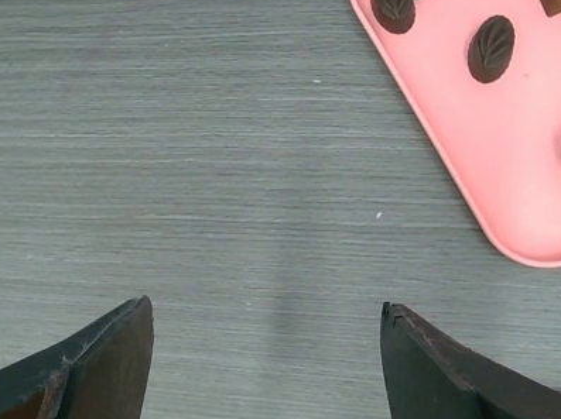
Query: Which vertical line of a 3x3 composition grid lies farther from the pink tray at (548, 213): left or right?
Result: left
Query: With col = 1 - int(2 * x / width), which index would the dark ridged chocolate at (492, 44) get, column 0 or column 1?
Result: column 0
